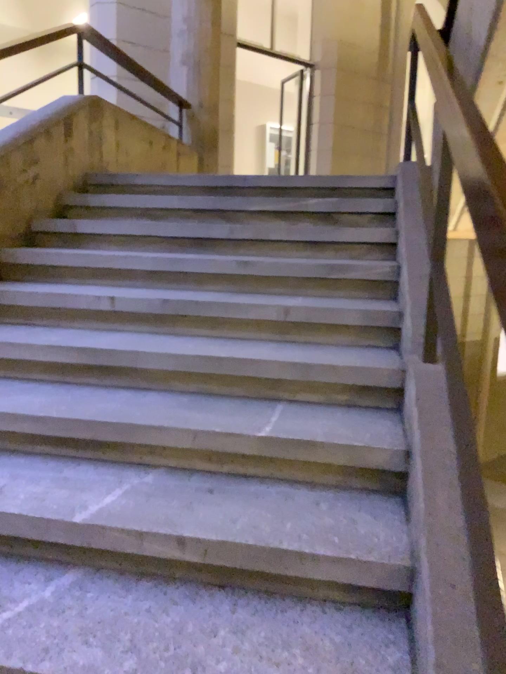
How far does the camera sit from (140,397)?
6.35 feet

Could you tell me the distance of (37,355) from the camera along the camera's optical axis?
2115mm

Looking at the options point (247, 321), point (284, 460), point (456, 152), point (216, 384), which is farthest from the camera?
point (247, 321)

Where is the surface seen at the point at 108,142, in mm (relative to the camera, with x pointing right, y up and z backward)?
(-1014, 1322, -3984)

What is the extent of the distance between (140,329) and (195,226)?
83cm

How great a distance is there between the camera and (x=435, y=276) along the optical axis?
1.58 m

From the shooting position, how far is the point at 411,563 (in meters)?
1.29

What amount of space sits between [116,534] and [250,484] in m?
0.42

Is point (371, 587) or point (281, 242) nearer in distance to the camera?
point (371, 587)

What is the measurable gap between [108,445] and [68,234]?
4.80 ft

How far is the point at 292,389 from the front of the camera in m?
2.00

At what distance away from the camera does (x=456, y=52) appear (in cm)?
251

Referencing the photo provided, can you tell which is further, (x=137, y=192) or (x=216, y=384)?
(x=137, y=192)

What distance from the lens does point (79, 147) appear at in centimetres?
359

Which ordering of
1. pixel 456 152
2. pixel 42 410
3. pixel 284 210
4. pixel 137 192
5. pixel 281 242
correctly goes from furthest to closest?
pixel 137 192 → pixel 284 210 → pixel 281 242 → pixel 42 410 → pixel 456 152

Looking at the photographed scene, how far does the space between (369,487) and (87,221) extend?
211 cm

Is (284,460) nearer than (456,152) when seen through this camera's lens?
No

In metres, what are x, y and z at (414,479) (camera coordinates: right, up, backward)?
(0.42, -0.39, -1.46)

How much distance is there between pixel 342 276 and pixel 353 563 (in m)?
1.46

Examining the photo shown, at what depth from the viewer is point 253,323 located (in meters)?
2.33

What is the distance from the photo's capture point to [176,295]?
7.75 feet

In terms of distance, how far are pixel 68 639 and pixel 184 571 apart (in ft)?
1.07

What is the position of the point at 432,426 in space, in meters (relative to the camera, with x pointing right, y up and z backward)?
(0.49, -0.26, -1.54)
